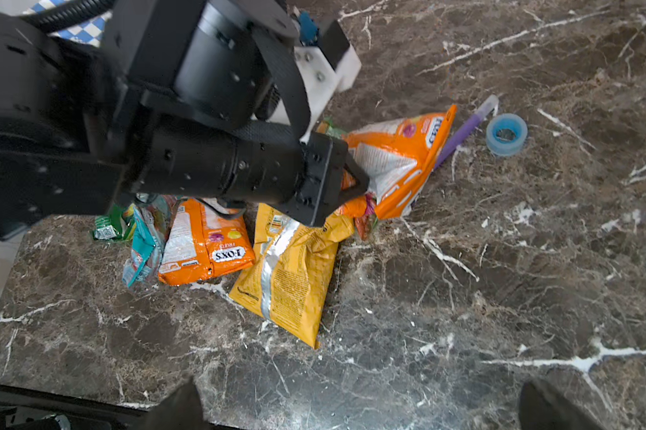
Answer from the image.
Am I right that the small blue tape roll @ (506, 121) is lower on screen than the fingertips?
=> No.
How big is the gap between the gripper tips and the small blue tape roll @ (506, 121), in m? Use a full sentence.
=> The separation between the fingertips and the small blue tape roll @ (506, 121) measures 0.422 m.
